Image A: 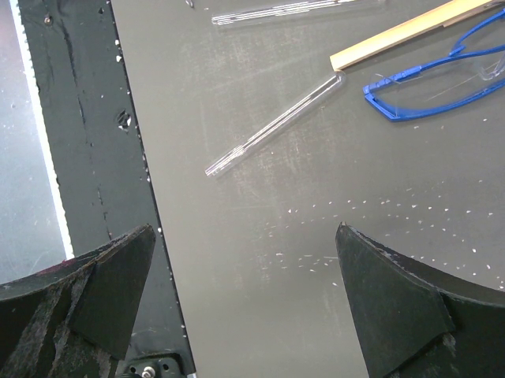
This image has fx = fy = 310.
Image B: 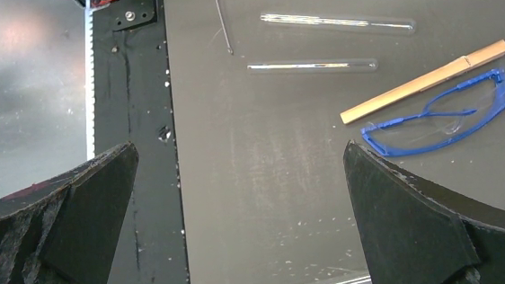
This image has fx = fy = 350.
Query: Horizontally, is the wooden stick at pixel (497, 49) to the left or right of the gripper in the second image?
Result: Right.
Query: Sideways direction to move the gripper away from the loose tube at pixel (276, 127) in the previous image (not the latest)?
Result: Left.
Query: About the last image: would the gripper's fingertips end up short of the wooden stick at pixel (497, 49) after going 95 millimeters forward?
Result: Yes.
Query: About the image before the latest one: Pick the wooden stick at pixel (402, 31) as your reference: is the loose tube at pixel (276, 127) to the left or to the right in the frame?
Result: Left.
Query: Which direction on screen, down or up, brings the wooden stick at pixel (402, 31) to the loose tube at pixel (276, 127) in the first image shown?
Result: Down.
